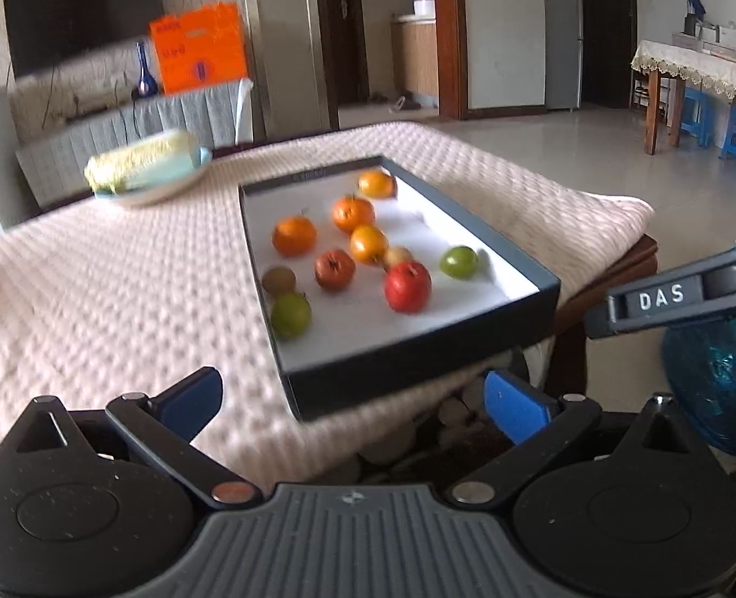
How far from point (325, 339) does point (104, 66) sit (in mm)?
2278

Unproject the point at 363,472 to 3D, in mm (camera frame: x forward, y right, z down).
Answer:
(239, -2, 109)

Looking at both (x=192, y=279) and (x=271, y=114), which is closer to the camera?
(x=192, y=279)

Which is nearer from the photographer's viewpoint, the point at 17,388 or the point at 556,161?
the point at 17,388

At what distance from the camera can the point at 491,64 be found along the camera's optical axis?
2.47m

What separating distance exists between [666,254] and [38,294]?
169.5 cm

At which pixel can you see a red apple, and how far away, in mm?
(407,286), 267 mm

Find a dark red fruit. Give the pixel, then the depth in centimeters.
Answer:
(334, 269), 29.6 centimeters

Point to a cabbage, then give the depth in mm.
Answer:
(147, 166), 516 mm

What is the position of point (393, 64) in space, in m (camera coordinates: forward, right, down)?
(3.328, 0.256, -2.171)

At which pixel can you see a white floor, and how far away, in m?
(600, 153), 2.098 m

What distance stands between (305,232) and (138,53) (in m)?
1.99

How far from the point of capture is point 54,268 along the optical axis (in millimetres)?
396

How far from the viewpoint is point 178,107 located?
1.55 m

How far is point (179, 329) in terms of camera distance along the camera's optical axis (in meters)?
0.29

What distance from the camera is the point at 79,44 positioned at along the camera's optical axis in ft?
4.55

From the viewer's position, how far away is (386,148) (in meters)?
0.62

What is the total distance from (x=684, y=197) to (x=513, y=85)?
161.3 cm

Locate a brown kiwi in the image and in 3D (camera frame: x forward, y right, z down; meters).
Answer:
(278, 280), at (0.301, -0.067, -0.014)

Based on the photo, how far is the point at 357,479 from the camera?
0.777ft

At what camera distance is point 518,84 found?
2651mm

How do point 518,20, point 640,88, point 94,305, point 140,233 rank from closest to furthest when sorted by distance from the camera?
point 94,305 → point 140,233 → point 518,20 → point 640,88
